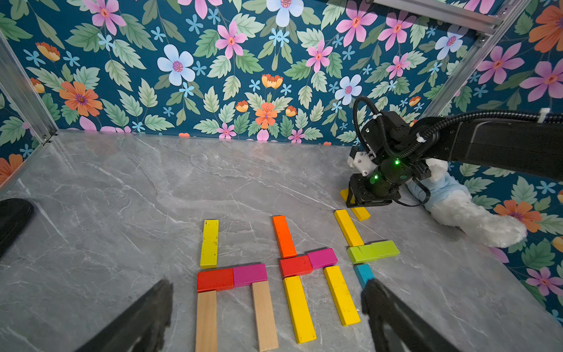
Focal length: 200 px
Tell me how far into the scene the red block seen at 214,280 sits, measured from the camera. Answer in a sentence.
The depth at the red block seen at 214,280 is 33.5 centimetres.
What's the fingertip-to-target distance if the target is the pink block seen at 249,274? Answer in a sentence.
The gap from the gripper tips to the pink block seen at 249,274 is around 28.7 centimetres.
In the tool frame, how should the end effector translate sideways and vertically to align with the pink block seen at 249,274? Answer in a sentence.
Aligning the claw with the pink block seen at 249,274 in the gripper frame takes 4.1 centimetres to the left and 21.9 centimetres down.
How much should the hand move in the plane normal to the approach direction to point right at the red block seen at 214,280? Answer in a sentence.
To center the red block seen at 214,280 on the tool axis, the gripper moves 9.9 centimetres to the left and 21.1 centimetres down.
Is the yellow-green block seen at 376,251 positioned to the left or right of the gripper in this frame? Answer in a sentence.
In the photo, the yellow-green block seen at 376,251 is found to the right of the gripper.
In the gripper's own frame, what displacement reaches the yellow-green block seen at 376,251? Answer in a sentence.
In the end effector's own frame, reaching the yellow-green block seen at 376,251 takes a move of 23.1 centimetres to the right, 24.6 centimetres down and 25.6 centimetres forward.
